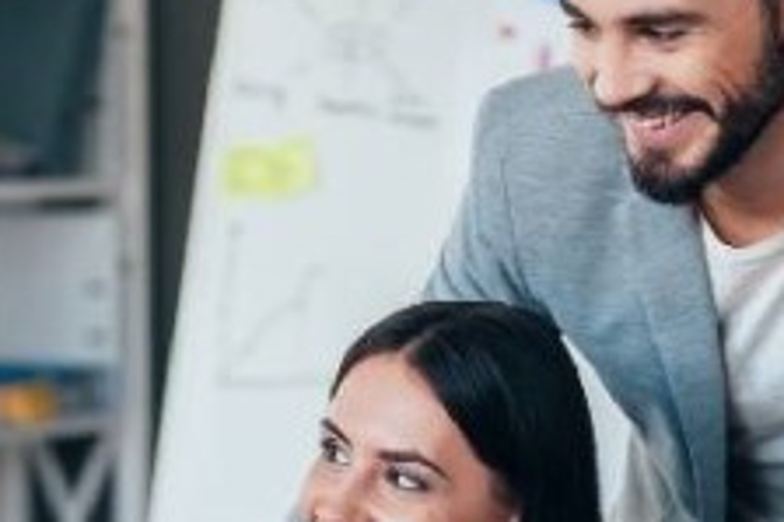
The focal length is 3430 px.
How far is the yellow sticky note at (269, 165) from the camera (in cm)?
483.6
